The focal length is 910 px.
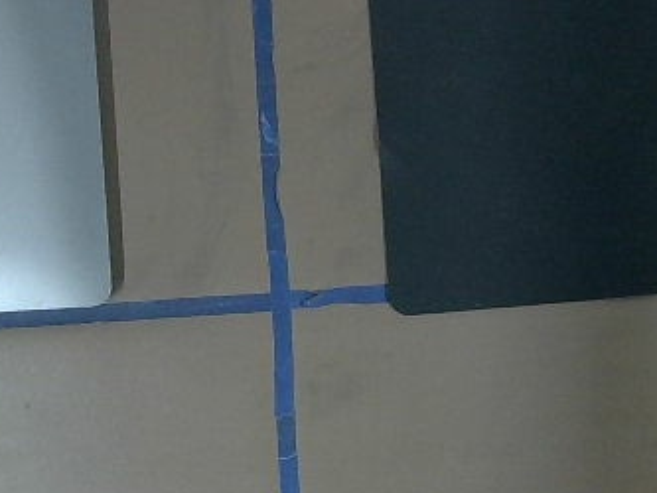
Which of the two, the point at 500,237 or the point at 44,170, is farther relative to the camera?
the point at 500,237

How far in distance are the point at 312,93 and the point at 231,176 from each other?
0.06 metres

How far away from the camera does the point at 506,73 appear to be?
497mm

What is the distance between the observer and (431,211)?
49.5cm

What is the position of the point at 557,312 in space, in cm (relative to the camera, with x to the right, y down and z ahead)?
(12.3, 3.6, 50.6)

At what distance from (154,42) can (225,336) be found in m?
0.16

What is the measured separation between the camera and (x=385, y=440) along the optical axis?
49.5 cm

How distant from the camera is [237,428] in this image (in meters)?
0.48

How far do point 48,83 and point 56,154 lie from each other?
0.119 ft

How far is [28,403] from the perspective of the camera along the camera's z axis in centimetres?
46.9

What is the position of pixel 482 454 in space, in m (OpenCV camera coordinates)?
(0.084, 0.114, 0.503)

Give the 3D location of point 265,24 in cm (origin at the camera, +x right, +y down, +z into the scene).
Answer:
(-3.3, -11.5, 48.1)

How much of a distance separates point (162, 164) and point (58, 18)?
91 millimetres

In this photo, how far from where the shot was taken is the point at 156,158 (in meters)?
0.47

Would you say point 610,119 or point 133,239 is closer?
point 133,239

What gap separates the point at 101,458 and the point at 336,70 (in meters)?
0.24

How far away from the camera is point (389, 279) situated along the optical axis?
493 millimetres

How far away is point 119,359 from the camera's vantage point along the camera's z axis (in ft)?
1.56

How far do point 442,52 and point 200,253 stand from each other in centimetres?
16.5

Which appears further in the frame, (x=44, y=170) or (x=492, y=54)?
(x=492, y=54)

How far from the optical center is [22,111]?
461 millimetres
